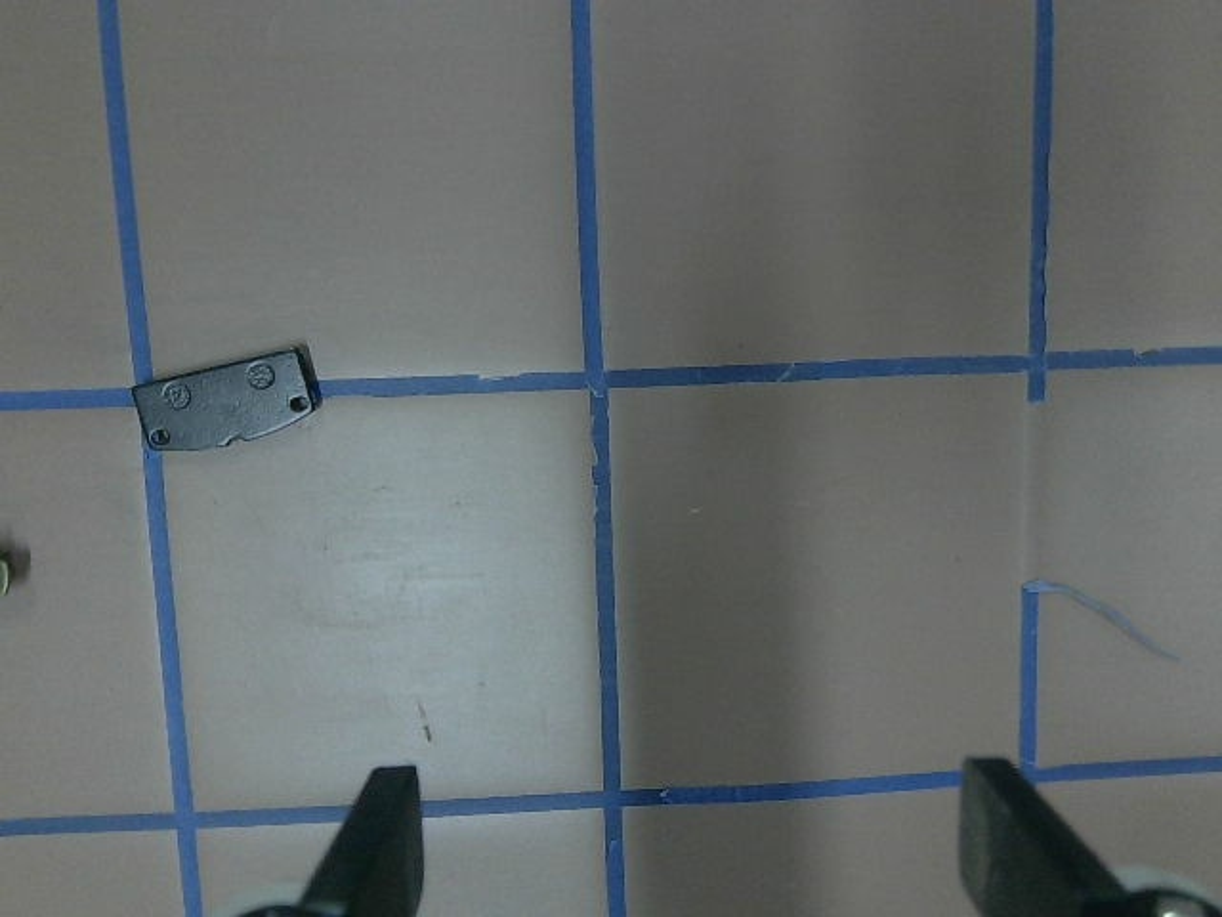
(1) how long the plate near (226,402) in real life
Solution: 9.3 cm
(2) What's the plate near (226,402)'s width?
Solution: 4.0 cm
